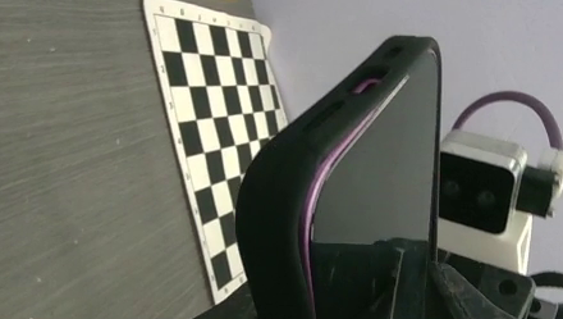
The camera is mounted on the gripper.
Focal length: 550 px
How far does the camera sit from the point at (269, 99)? 83.5 cm
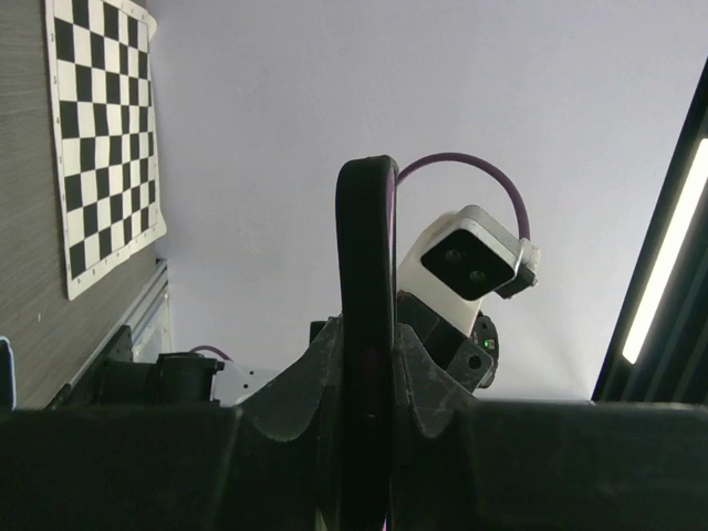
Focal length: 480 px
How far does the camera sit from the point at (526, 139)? 83.3 cm
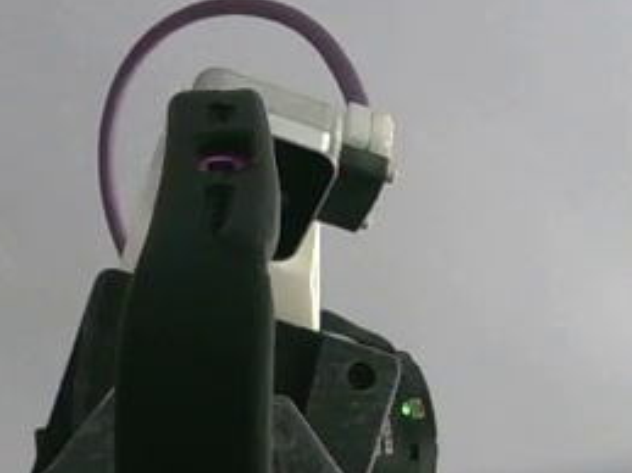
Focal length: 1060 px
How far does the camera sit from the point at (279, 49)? 81.7 cm
